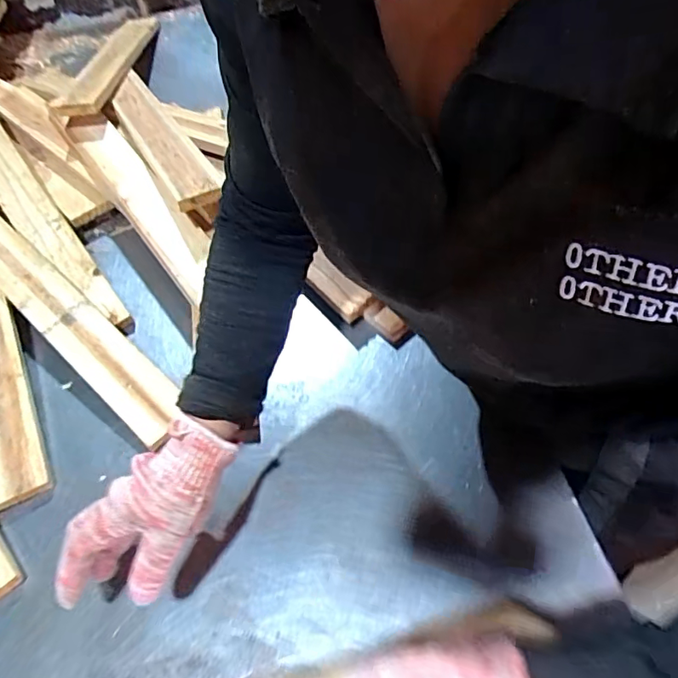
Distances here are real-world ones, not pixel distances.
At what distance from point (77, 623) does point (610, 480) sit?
46.9 centimetres

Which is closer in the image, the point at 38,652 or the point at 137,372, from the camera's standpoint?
the point at 38,652

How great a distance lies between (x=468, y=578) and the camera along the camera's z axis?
446 millimetres

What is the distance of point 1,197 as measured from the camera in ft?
2.325

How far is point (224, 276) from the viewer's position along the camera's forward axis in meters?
0.431

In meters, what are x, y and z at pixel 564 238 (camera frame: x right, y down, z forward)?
(0.081, -0.036, 0.193)

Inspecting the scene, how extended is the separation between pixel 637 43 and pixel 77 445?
578 mm

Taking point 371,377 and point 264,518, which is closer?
point 264,518

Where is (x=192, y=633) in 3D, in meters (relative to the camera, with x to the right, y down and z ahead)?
(-0.120, 0.241, 0.440)

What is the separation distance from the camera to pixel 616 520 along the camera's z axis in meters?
0.498

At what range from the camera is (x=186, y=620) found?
44.5 centimetres

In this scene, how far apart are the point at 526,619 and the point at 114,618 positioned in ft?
1.121

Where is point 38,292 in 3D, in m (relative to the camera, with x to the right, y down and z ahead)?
(-0.346, -0.054, 0.619)

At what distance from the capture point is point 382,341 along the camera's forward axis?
1.917 feet

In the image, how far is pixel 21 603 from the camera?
1.536 feet

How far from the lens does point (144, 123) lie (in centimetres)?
71.6

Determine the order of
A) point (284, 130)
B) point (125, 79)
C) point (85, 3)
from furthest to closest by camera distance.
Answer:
point (85, 3), point (125, 79), point (284, 130)

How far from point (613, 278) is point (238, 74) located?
0.243 m

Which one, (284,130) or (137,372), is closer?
(284,130)

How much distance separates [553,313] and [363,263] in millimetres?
101

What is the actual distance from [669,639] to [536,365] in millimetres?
119

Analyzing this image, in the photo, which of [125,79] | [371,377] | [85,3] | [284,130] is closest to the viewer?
[284,130]

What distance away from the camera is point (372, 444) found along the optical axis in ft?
1.695
